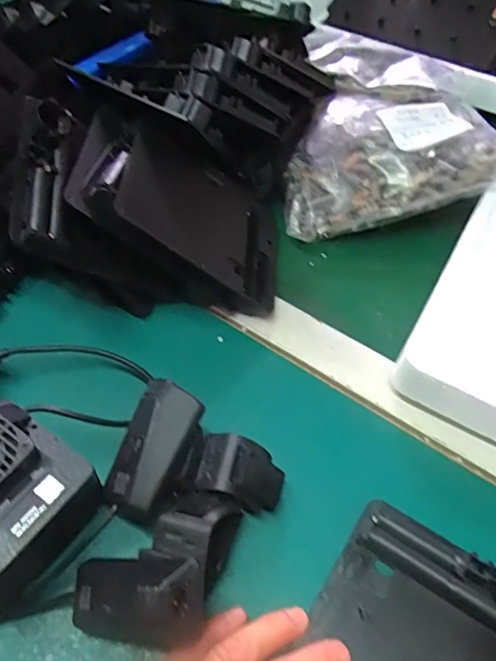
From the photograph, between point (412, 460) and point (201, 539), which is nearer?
point (201, 539)

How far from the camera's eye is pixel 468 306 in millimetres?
364

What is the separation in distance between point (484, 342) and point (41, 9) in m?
0.402

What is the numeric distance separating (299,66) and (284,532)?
38.8 cm

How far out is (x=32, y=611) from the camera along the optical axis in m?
0.248

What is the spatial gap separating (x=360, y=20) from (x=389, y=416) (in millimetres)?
530

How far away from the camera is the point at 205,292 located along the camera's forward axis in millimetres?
371

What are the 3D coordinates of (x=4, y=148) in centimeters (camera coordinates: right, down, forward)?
(-16.0, -12.0, 33.7)

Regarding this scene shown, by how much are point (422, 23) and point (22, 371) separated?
23.20 inches

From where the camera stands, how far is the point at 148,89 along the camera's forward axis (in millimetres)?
397

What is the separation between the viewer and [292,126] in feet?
1.520

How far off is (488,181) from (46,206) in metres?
0.350

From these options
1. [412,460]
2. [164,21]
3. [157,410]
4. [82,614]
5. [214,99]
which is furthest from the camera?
[164,21]

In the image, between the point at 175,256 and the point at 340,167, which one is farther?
the point at 340,167

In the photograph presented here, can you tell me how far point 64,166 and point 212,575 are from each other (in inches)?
10.10

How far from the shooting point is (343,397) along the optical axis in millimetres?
347

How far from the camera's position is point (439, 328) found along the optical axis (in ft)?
1.122

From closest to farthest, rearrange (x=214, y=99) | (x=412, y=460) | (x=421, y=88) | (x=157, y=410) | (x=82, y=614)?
(x=82, y=614)
(x=157, y=410)
(x=412, y=460)
(x=214, y=99)
(x=421, y=88)

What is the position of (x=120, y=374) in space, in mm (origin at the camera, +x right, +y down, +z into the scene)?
(-87, 30, 348)

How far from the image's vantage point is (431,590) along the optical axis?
0.265 m

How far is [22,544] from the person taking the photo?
229 mm

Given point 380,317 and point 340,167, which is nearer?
point 380,317

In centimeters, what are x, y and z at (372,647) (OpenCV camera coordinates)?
(6.1, 15.6, 25.1)
